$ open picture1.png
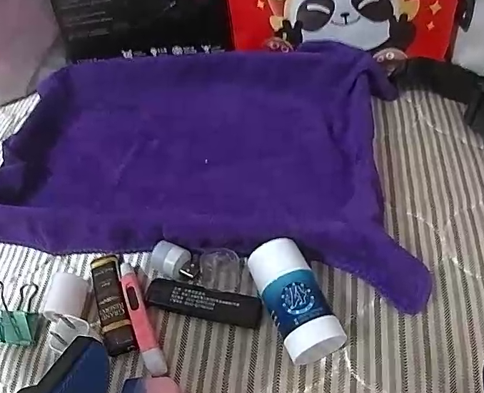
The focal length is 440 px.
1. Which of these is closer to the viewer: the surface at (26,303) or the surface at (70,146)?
the surface at (26,303)
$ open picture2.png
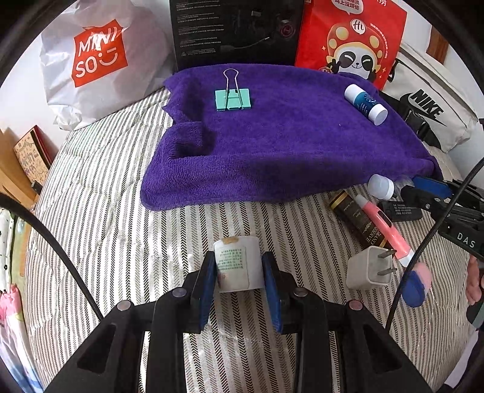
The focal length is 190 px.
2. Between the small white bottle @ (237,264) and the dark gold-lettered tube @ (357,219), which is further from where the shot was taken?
the dark gold-lettered tube
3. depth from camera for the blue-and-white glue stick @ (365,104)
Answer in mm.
roughly 200 mm
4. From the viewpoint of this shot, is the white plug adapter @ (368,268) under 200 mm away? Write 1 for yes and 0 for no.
1
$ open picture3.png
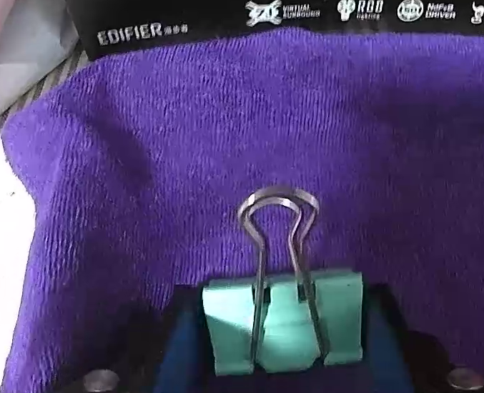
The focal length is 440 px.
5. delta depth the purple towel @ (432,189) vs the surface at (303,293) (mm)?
roughly 30 mm
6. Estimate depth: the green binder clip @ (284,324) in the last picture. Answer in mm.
roughly 109 mm
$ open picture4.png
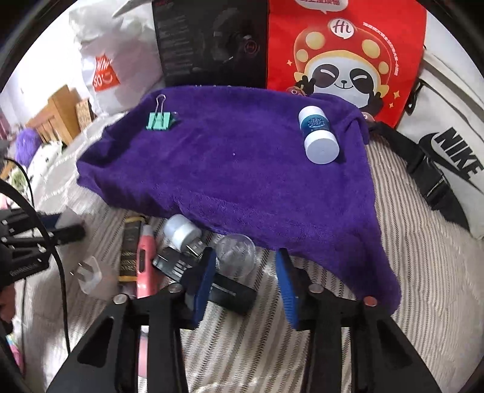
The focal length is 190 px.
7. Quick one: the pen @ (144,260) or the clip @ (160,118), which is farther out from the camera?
the clip
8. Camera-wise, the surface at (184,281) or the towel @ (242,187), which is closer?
the surface at (184,281)
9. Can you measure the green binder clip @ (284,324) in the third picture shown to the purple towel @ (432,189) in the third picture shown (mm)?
roughly 69 mm
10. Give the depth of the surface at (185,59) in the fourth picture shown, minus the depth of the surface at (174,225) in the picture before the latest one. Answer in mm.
109 mm
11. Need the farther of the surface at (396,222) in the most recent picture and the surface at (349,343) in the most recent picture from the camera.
the surface at (396,222) in the most recent picture
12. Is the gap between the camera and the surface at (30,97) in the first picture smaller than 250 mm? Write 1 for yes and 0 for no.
0
